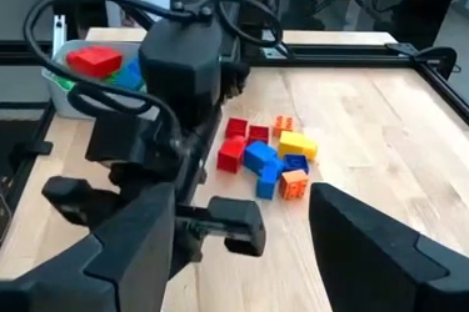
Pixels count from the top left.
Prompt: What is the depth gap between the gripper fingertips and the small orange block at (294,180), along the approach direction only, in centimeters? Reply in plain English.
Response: Depth-wise, along the approach, the small orange block at (294,180) lies in front of the fingers by 38.6 cm.

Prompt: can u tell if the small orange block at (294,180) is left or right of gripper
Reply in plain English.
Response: Compared with the jaws, the small orange block at (294,180) is off to the right.

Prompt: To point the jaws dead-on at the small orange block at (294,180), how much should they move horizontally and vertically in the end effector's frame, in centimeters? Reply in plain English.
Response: To center the small orange block at (294,180) on the tool axis, the gripper moves 11.0 cm right and 20.1 cm down.

